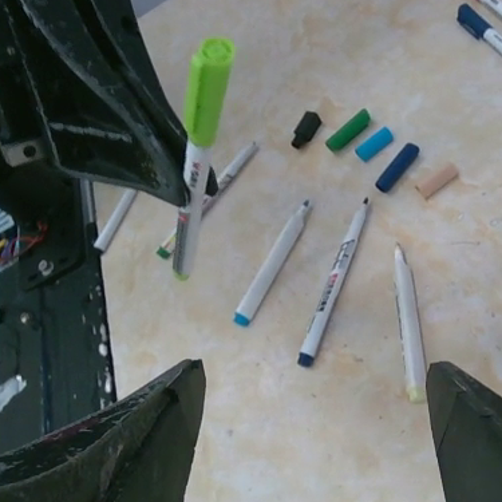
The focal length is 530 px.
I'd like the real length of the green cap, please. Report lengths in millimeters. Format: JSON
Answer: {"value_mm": 39}
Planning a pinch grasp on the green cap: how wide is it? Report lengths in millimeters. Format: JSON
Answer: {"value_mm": 13}
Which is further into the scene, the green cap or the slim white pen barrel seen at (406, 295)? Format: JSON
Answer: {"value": "slim white pen barrel"}
